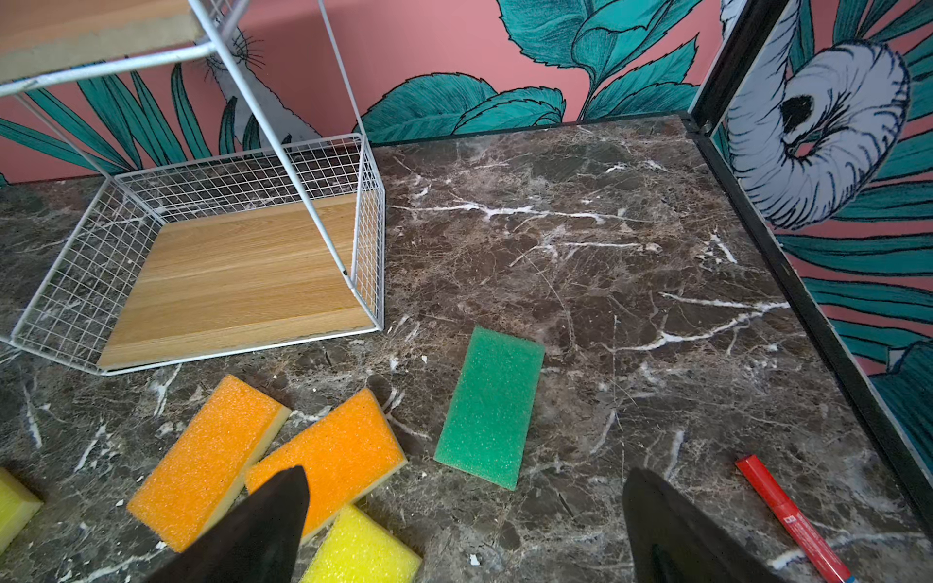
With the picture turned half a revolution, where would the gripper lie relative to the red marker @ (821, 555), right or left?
Right

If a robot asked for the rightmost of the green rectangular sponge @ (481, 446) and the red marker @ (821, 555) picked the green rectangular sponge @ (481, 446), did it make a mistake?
Yes

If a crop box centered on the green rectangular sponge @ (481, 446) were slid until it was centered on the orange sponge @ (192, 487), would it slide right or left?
Left

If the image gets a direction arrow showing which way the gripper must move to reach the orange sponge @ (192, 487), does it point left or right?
Left

